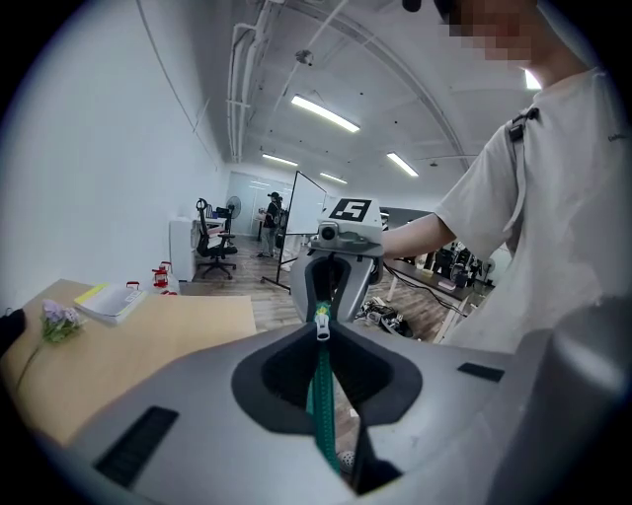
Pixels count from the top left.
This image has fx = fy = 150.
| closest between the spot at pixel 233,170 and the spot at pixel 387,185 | the spot at pixel 233,170 |
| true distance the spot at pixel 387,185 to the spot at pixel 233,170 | 537 centimeters |
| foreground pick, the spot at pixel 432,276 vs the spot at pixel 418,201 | the spot at pixel 432,276 |
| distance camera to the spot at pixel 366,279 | 15 centimeters |
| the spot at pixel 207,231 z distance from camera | 189 centimeters |
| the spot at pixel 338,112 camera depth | 265 centimeters |
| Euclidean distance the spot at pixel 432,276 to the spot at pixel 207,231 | 310 centimeters |
